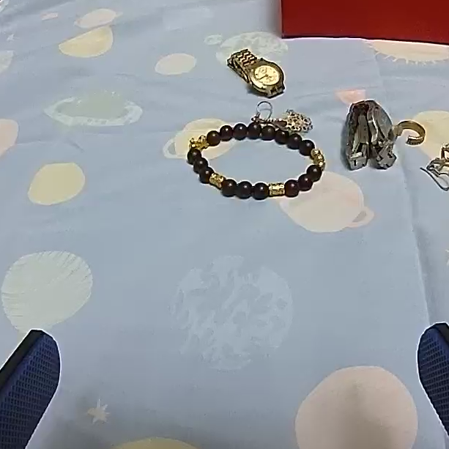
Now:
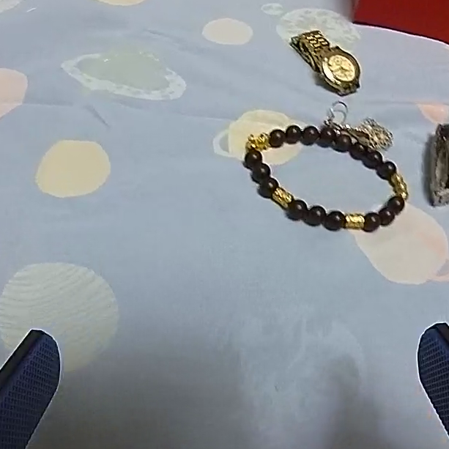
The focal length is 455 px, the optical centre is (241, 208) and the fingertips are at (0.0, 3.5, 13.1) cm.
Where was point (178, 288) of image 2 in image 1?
[137, 257]
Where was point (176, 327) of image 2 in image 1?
[136, 285]
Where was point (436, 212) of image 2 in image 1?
[353, 173]
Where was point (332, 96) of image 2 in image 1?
[260, 99]
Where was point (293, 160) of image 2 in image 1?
[228, 152]
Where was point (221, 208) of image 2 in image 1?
[170, 196]
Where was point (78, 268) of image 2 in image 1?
[62, 253]
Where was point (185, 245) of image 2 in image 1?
[142, 226]
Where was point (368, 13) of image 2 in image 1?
[293, 27]
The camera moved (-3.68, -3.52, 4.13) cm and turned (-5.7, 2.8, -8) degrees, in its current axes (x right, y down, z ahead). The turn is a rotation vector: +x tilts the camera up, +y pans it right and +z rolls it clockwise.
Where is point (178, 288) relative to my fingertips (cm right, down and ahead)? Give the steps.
Same point in image 1: (137, 257)
Lens distortion: small
Corrected for the turn = (137, 257) rotated by (5.7, -2.8, 8) degrees = (111, 195)
Shift in y = 195 - 288 = -93 px
Pixels from centre = 195 - 208 = -13 px
Depth = (focal length · move down - pixels from centre · move ahead) / shift = (455 · (-3.52) - (-13) · 4.13) / (-93) = (-1601.6 - (-53.69)) / (-93) = -1547.91 / (-93) = 16.6 cm
Right of the camera = (x - centre x) · depth / focal length = (178 - 241) · 16.6 / 455 = -2.3 cm
Down from the camera = (y - centre y) · depth / focal length = (288 - 208) · 16.6 / 455 = 2.9 cm
Offset = (right, down, depth) - fingertips = (-2.3, 2.9, 16.6) - (0.0, 3.5, 13.1) = (-2.3, -0.6, 3.5) cm
Between the fingers? no
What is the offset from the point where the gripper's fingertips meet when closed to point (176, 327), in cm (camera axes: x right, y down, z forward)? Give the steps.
Same point in image 1: (136, 285)
Lens distortion: small
Corrected for the turn = (136, 285) rotated by (5.7, -2.8, 8) degrees = (107, 223)
Shift in y = 223 - 327 = -104 px
Pixels from centre = 223 - 208 = 15 px
Depth = (focal length · move down - pixels from centre · move ahead) / shift = (455 · (-3.52) - 15 · 4.13) / (-104) = (-1601.6 - 61.95) / (-104) = -1663.55 / (-104) = 16.0 cm
Right of the camera ≈ -2.4 cm
Down from the camera ≈ 4.3 cm
Offset = (right, down, depth) - fingertips = (-2.4, 4.3, 16.0) - (0.0, 3.5, 13.1) = (-2.4, 0.8, 2.9) cm
Between the fingers? no
